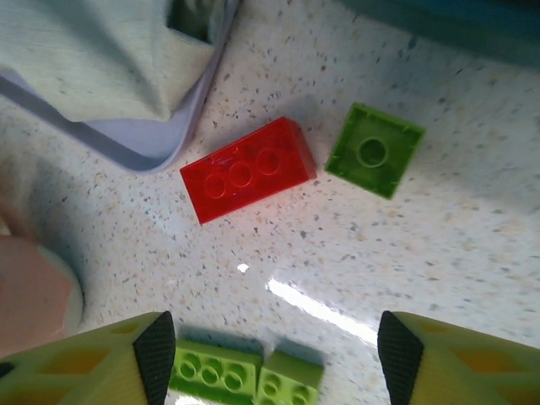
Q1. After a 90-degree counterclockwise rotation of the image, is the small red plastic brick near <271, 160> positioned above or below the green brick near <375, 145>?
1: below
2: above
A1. 1

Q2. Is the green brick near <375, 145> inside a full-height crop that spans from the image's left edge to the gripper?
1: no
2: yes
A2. 1

